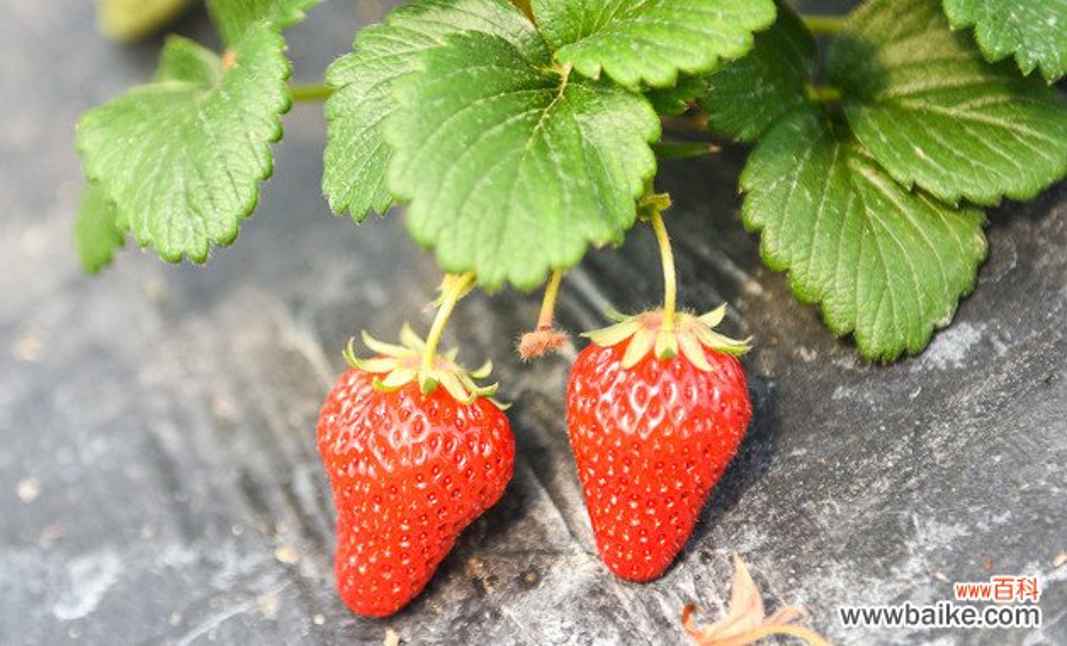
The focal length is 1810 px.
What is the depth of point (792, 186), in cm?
33.5
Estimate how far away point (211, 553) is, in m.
0.368
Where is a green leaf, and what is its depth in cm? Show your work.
Pixel: (515, 158)
Opposite edges: (386, 124), (641, 192)
Span in pixels = √((641 − 386)² + (192 − 124)²) = 264 px
Actual span ≈ 4.4 cm
Depth = focal length × actual span / span in pixels = 1810 × 4.4 / 264 = 30.2 cm
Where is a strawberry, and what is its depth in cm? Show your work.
Pixel: (406, 470)
Opposite edges: (379, 616), (420, 340)
Span in pixels = √((420 − 379)² + (616 − 340)²) = 279 px
Actual span ≈ 4.9 cm
Depth = focal length × actual span / span in pixels = 1810 × 4.9 / 279 = 31.8 cm
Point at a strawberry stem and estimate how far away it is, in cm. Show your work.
Pixel: (666, 271)
Opposite edges: (658, 209), (673, 328)
Span in pixels = √((673 − 658)² + (328 − 209)²) = 120 px
Actual span ≈ 2.0 cm
Depth = focal length × actual span / span in pixels = 1810 × 2.0 / 120 = 30.2 cm
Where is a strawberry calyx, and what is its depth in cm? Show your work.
Pixel: (668, 337)
Opposite edges: (583, 335), (750, 339)
Span in pixels = √((750 − 583)² + (339 − 335)²) = 167 px
Actual span ≈ 2.9 cm
Depth = focal length × actual span / span in pixels = 1810 × 2.9 / 167 = 31.4 cm
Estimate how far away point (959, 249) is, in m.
0.335
